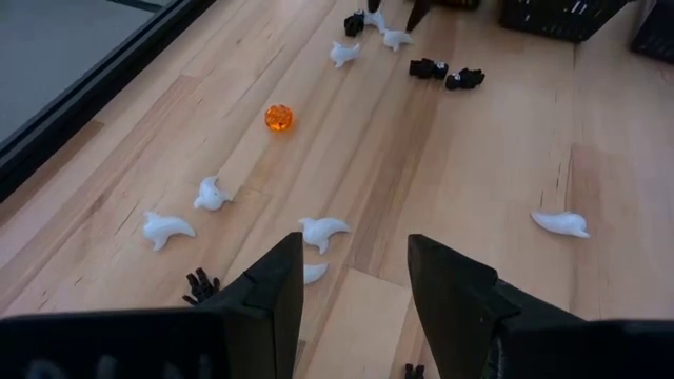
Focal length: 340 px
### where's the orange ball relative to the fingertips? xyz in millimeters, axes x forward, y right, z down
(169, -59, -83)

### Tell me the x, y, z offset in millimeters from the gripper's fingertips to the white ghost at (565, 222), along camera axes x forward, y right, z down.
(121, 144, 1)

